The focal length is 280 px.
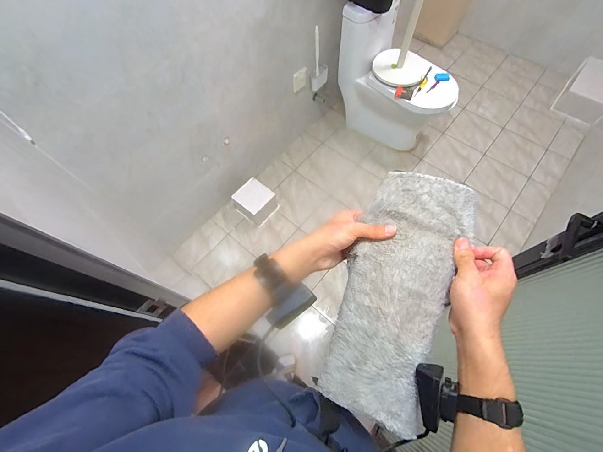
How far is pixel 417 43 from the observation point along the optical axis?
2.188m

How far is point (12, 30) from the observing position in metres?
0.650

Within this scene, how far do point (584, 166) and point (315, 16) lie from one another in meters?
1.876

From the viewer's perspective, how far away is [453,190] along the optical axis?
1.301ft

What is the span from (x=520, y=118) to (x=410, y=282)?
2300 millimetres

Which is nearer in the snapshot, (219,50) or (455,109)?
(219,50)

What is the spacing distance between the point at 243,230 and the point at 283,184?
39.7 cm

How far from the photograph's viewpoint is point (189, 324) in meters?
0.355

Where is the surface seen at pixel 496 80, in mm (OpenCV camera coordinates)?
(1513, -1130, 2144)

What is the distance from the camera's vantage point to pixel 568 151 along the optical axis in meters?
1.914

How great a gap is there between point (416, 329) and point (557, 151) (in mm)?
2362

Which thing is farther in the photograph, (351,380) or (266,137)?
(266,137)

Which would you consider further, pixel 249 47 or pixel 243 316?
pixel 249 47

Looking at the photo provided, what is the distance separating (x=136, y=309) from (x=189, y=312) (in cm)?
16.6

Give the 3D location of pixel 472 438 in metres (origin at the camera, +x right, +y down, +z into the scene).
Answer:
(0.187, 0.232, 0.302)

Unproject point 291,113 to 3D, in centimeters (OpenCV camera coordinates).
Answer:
(-6.1, -69.7, 170.8)

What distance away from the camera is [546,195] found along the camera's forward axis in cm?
169.6

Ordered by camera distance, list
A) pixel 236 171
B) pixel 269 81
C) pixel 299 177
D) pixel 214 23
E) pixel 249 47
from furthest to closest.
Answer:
1. pixel 299 177
2. pixel 236 171
3. pixel 269 81
4. pixel 249 47
5. pixel 214 23

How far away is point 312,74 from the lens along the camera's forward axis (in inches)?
62.65

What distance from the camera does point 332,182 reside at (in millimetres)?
1843

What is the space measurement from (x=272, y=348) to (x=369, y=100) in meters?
1.524

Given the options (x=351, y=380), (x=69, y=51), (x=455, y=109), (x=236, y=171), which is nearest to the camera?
(x=351, y=380)

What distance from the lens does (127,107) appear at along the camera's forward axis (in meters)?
0.944
